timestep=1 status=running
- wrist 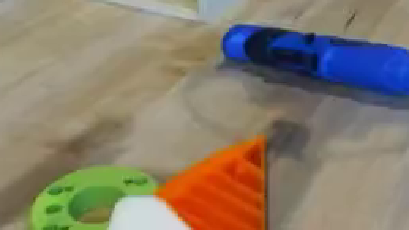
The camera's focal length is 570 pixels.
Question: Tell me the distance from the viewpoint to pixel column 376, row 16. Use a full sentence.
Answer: The photo places pixel column 376, row 16 at a depth of 684 mm.

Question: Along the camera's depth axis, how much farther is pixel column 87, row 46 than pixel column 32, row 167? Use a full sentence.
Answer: Relative to the camera, pixel column 87, row 46 is deeper than pixel column 32, row 167 by 176 mm.

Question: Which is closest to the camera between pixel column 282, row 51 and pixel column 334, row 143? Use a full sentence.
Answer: Of pixel column 334, row 143 and pixel column 282, row 51, the one nearer the lens is pixel column 334, row 143.

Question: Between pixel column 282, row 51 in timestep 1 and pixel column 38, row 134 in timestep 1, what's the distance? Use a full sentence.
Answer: distance from pixel column 282, row 51 in timestep 1 to pixel column 38, row 134 in timestep 1 is roughly 234 mm

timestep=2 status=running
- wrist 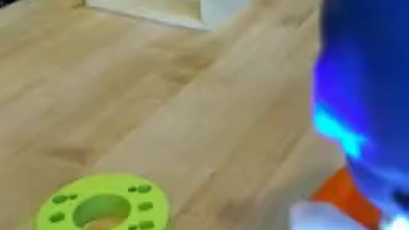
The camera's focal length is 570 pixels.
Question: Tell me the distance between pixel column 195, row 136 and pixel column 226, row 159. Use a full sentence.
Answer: distance from pixel column 195, row 136 to pixel column 226, row 159 is roughly 44 mm

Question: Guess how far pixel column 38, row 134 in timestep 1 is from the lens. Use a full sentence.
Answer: Relative to the camera, pixel column 38, row 134 in timestep 1 sits at a depth of 499 mm.

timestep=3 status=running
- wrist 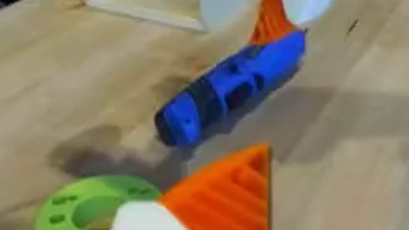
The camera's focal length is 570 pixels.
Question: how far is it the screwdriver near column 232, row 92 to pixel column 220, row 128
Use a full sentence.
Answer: Between the screwdriver near column 232, row 92 and pixel column 220, row 128, the distance is 35 mm.

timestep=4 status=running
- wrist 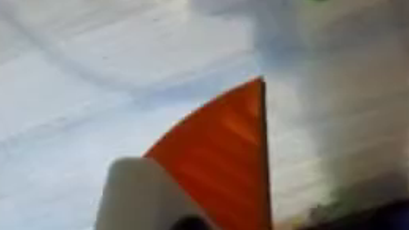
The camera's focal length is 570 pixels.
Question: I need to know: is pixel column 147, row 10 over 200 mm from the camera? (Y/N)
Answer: Y

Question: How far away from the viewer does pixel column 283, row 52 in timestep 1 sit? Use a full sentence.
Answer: The range from the camera to pixel column 283, row 52 in timestep 1 is 552 mm.

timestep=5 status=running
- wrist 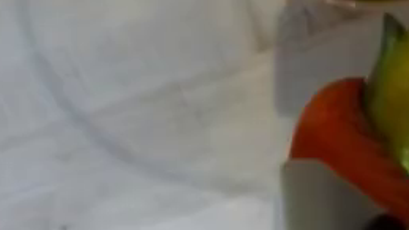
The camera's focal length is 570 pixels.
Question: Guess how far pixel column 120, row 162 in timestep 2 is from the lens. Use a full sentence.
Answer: The scene depth at pixel column 120, row 162 in timestep 2 is 474 mm.

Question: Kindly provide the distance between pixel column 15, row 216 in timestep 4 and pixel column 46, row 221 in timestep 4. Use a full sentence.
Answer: The segment joining pixel column 15, row 216 in timestep 4 and pixel column 46, row 221 in timestep 4 has a length of 22 mm.

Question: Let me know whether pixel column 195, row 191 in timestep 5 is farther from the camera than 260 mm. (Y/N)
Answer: Y

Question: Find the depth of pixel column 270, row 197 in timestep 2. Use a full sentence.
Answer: The depth of pixel column 270, row 197 in timestep 2 is 426 mm.

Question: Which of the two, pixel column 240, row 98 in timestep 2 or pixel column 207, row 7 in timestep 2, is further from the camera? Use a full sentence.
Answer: Of the two, pixel column 240, row 98 in timestep 2 and pixel column 207, row 7 in timestep 2, the farther is pixel column 207, row 7 in timestep 2.

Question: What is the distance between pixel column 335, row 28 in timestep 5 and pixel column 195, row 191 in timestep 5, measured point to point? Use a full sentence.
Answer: Pixel column 195, row 191 in timestep 5 lies at a distance from pixel column 335, row 28 in timestep 5 of about 144 mm.

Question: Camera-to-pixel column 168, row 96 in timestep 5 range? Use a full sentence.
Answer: The distance from the camera to pixel column 168, row 96 in timestep 5 is 386 mm.

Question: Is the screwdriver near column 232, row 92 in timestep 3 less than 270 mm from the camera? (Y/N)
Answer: N

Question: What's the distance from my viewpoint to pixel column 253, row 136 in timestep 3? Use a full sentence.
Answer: The estimated depth of pixel column 253, row 136 in timestep 3 from the camera is 495 mm.

